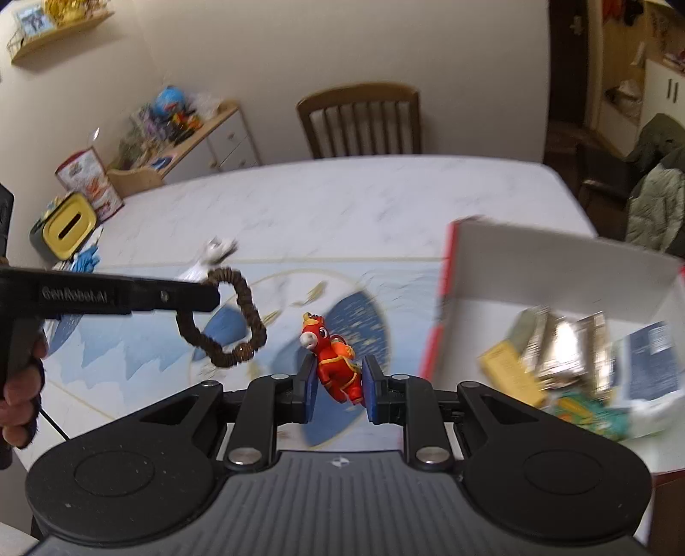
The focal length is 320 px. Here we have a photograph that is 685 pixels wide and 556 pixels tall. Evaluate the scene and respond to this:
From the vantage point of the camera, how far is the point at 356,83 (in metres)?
1.05

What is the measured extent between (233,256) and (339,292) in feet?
0.67

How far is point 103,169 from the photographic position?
27.02 inches

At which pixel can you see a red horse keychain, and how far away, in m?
[336,364], 0.128 m

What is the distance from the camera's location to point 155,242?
590mm

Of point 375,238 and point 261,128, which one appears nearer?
point 375,238

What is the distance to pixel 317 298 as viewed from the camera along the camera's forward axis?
40.0cm

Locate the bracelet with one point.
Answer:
(240, 317)

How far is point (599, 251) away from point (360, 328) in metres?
0.27

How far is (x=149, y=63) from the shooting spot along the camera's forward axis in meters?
0.97

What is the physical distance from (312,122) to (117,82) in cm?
83.8

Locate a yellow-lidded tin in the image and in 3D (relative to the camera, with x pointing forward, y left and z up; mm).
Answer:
(69, 225), at (639, 745, 167)

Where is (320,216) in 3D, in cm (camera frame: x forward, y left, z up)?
(51.5, 3.1, 11.3)

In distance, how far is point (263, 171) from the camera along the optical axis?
2.235 ft

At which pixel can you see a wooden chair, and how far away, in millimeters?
(360, 120), 1098 millimeters

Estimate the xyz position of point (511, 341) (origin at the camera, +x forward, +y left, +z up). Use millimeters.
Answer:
(283, -171, -56)

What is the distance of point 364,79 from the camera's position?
3.396 ft

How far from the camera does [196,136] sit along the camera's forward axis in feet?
3.23

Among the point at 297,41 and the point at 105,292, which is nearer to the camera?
the point at 105,292

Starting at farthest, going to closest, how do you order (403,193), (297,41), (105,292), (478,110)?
(478,110) > (297,41) > (403,193) > (105,292)

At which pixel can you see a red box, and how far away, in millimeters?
(570, 265), 261 millimeters

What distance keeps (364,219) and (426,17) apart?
3.061ft
